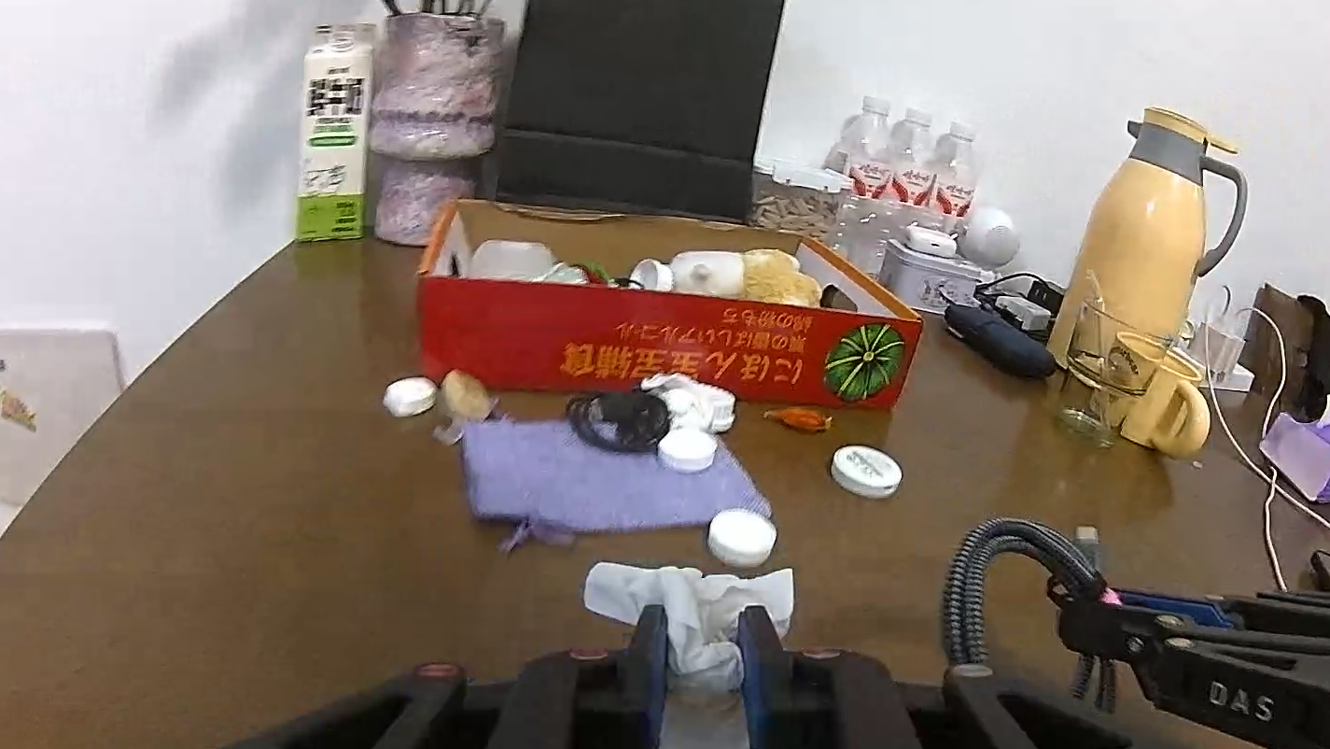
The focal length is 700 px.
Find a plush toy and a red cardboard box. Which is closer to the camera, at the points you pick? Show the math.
Plush toy: at (771, 275), depth ≈ 56.1 cm
Red cardboard box: at (512, 333), depth ≈ 38.6 cm
Depths: 38.6 < 56.1
Closer to the camera: red cardboard box
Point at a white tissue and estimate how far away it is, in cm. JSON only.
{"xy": [704, 730], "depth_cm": 13.7}
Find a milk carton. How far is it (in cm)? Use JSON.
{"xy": [341, 56], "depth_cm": 54.0}
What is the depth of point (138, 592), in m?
0.211
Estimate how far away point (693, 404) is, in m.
0.380
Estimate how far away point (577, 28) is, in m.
0.569
